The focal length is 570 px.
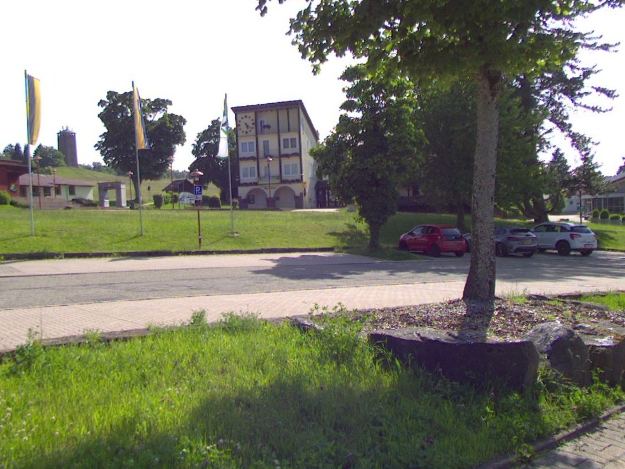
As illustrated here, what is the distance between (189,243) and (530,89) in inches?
1036

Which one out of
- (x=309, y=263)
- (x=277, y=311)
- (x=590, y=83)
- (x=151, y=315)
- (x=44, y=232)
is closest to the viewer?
(x=151, y=315)

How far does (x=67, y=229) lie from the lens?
25.3m

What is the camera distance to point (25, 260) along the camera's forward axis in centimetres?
2016

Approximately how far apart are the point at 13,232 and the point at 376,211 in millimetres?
16464

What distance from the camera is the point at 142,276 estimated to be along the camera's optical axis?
16.0m

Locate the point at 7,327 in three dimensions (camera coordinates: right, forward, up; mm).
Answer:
(-4362, 7735, -1290)

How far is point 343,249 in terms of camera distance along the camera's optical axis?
2851cm

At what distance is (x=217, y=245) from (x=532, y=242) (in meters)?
15.0

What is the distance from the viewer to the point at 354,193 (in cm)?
2837

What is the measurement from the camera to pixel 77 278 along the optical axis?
15456 mm

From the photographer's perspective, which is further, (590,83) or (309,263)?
(590,83)

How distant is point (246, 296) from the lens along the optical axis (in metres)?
12.1

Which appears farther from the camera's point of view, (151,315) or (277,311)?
(277,311)

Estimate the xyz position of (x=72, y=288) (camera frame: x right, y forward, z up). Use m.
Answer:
(-5.69, 12.97, -1.24)

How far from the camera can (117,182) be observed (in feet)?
228

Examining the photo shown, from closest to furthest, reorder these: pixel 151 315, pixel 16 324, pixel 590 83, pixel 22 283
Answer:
pixel 16 324 < pixel 151 315 < pixel 22 283 < pixel 590 83

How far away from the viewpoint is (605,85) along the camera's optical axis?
4506 centimetres

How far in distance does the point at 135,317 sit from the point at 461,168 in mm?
29676

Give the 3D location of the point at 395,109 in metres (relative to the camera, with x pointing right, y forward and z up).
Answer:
(3.75, 26.70, 5.53)

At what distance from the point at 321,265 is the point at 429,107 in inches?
569

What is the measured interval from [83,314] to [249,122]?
199 feet

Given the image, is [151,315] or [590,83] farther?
[590,83]
